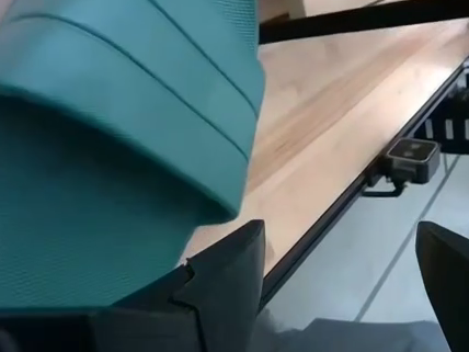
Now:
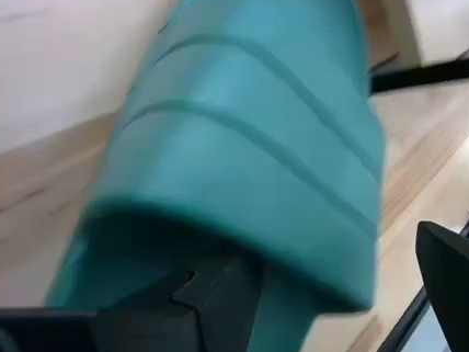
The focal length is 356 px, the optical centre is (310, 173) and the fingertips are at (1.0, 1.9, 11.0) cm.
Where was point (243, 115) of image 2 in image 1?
[109, 34]
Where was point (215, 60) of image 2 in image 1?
out of view
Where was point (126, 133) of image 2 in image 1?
[2, 33]
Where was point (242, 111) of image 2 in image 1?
[108, 30]
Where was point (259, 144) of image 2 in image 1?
[128, 62]
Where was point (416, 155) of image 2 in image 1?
[315, 104]
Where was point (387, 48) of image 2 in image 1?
[280, 6]
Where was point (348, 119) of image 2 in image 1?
[223, 57]
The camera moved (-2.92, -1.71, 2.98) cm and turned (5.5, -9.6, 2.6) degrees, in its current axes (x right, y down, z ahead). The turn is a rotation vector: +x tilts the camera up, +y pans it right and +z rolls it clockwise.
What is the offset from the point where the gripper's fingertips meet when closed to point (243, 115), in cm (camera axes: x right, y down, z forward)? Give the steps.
In image 1: (109, 34)
Lens distortion: small
Corrected for the turn = (109, 34) rotated by (-5.5, 9.6, -2.6) degrees = (181, 88)
Disparity in x = 181 - 243 = -62 px
Pixels from centre = 181 - 310 = -129 px
Depth = (focal length * move right - pixels from centre * move ahead) / disparity = (356 * (-2.92) - (-129) * 2.98) / (-62) = (-1039.52 - (-384.42)) / (-62) = -655.1 / (-62) = 10.6 cm
Right of the camera = (x - centre x) * depth / focal length = (243 - 310) * 10.6 / 356 = -2.0 cm
Down from the camera = (y - centre y) * depth / focal length = (115 - 173) * 10.6 / 356 = -1.7 cm
Offset = (right, down, depth) - fingertips = (-2.0, -1.7, 10.6) - (1.0, 1.9, 11.0) = (-3.0, -3.6, -0.4) cm
Would the fingertips close on that exact spot? no
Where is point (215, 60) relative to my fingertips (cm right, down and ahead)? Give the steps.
In image 1: out of view, so can't triangulate
Depth: about 10.3 cm
Right of the camera = (x - centre x) * depth / focal length = (215 - 310) * 10.3 / 356 = -2.7 cm
Down from the camera = (y - centre y) * depth / focal length = (60 - 173) * 10.3 / 356 = -3.3 cm
Offset = (right, down, depth) - fingertips = (-2.7, -3.3, 10.3) - (1.0, 1.9, 11.0) = (-3.7, -5.2, -0.7) cm
Would the fingertips close on that exact spot? no
